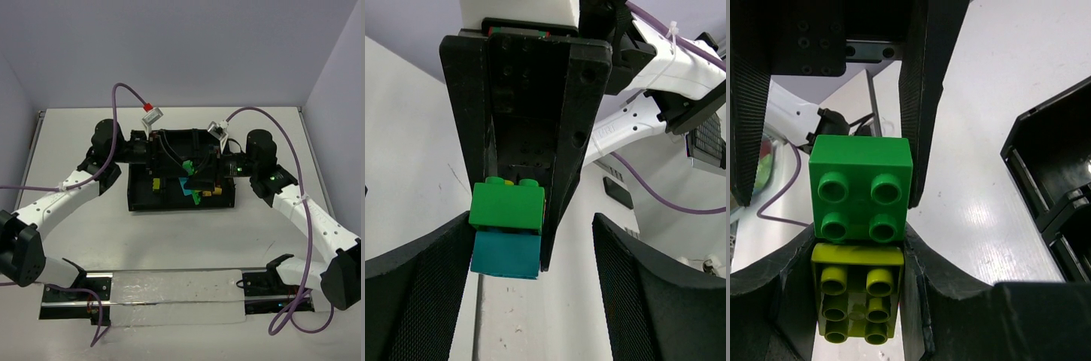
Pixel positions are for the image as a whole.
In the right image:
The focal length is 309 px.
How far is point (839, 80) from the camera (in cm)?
80.9
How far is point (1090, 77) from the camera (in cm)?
31.6
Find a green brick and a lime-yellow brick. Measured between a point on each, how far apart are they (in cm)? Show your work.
Green brick: pixel (861, 188), depth ~ 9.9 cm
Lime-yellow brick: pixel (855, 302), depth ~ 11.7 cm
Offset across the image ~ 4.3 cm
Depth offset = 11.7 - 9.9 = 1.8 cm
Distance = sqrt(offset across the image**2 + depth offset**2) = sqrt(4.3**2 + 1.8**2) = 4.7 cm
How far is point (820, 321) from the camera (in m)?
0.122
